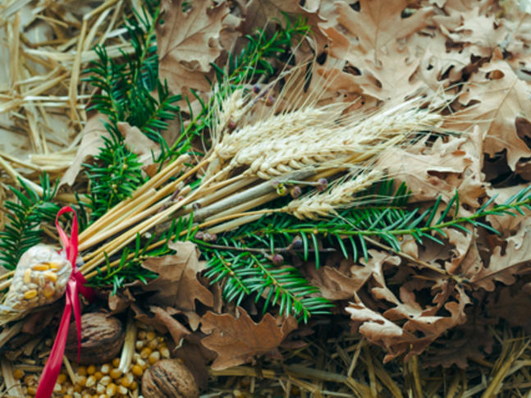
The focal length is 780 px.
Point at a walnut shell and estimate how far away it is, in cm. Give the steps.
Location: (96, 339)
Edge pixels: (66, 354), (122, 325)
Span in the image = sqrt((122 - 66)^2 + (354 - 325)^2) = 63 px
Real span ≈ 4.0 cm
Depth = focal length * real span / span in the image = 780 * 4.0 / 63 = 49.5 cm
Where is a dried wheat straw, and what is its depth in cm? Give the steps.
Location: (332, 196)
Edge pixels: (292, 214), (382, 174)
Span in the image = sqrt((382 - 292)^2 + (214 - 174)^2) = 98 px
Real span ≈ 5.9 cm
Depth = focal length * real span / span in the image = 780 * 5.9 / 98 = 47.0 cm
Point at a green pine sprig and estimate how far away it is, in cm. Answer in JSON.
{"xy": [404, 222], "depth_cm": 47.1}
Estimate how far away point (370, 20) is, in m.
0.519
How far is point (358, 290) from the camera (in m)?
0.471
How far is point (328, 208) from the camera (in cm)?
45.7
